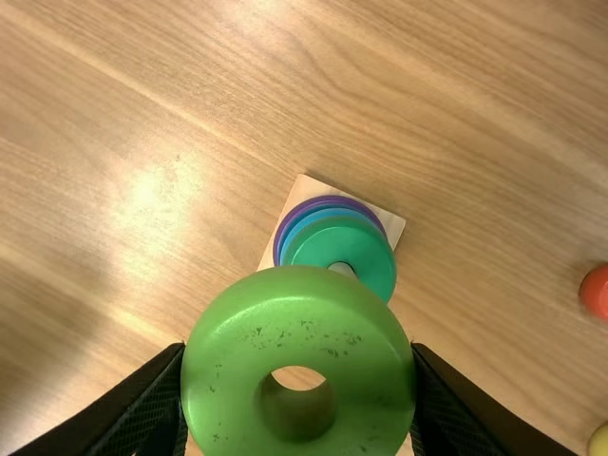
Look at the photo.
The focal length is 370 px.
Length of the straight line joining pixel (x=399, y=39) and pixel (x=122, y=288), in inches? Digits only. 11.0
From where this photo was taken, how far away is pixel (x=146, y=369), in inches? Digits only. 3.0
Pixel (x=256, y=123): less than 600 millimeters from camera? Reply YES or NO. YES
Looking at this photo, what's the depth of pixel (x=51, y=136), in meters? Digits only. 0.276
